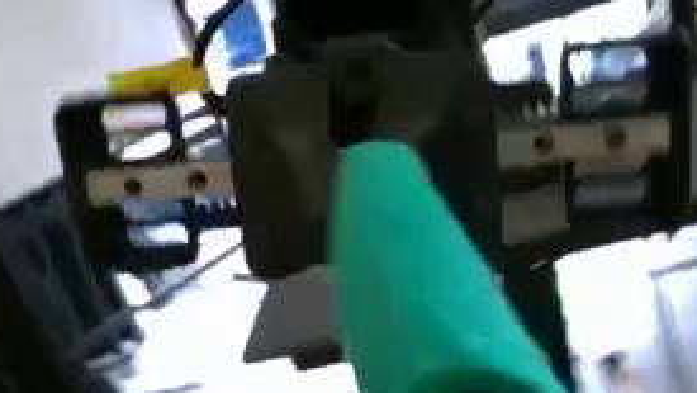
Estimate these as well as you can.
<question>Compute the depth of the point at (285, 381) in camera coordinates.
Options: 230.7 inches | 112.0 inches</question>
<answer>112.0 inches</answer>
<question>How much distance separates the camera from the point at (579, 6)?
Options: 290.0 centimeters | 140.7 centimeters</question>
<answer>290.0 centimeters</answer>
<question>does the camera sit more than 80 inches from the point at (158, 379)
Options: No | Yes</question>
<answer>Yes</answer>
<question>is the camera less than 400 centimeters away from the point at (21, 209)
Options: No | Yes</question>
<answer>Yes</answer>
